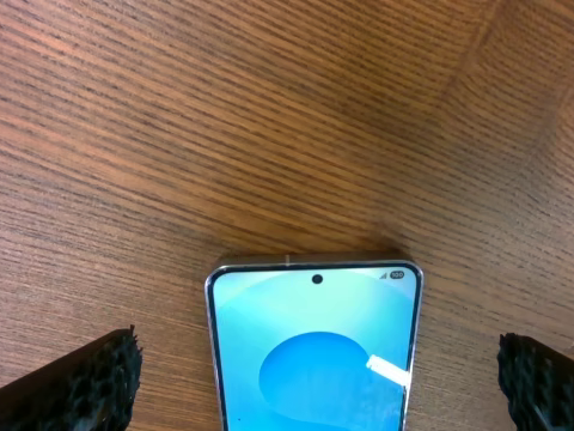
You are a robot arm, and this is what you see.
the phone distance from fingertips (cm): 3
